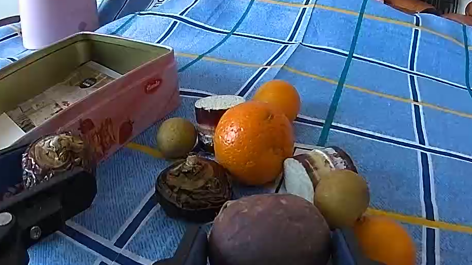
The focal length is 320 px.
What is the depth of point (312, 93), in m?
0.278
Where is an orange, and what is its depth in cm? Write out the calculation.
Position in the image: (253, 142)
Endpoints: (232, 174), (273, 109)
Size in pixels = √((273 − 232)² + (174 − 109)²) = 77 px
Physical size ≈ 4.2 cm
Depth = focal length × physical size ÷ size in pixels = 320 × 4.2 ÷ 77 = 17.5 cm
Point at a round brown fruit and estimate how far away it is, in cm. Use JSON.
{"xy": [341, 193], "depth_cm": 13.4}
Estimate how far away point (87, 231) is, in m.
0.146
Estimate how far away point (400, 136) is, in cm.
23.5
